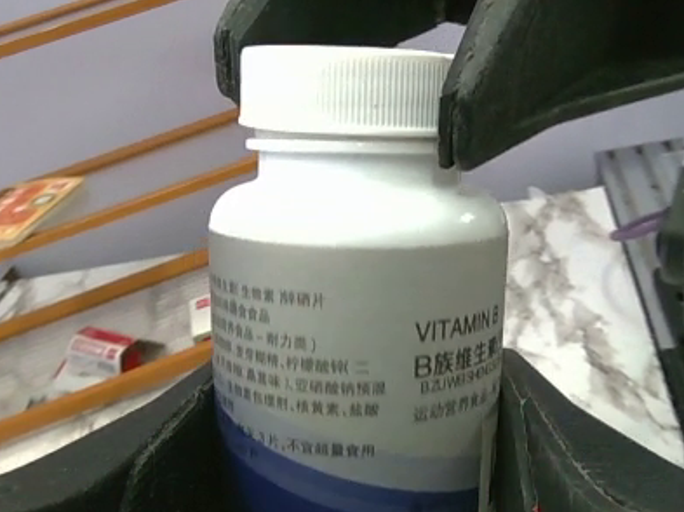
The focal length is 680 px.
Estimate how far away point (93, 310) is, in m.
0.73
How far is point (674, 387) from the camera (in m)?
0.47
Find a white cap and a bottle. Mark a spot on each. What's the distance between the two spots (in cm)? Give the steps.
White cap: at (331, 89), depth ~ 9.3 cm
Bottle: at (359, 267), depth ~ 9.4 cm
Difference in the image plane ~ 2.4 cm
Depth difference = 9.4 - 9.3 = 0.1 cm
Total distance = sqrt(difference in the image plane**2 + depth difference**2) = sqrt(2.4**2 + 0.1**2) = 2.4 cm
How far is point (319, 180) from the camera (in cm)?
9.8
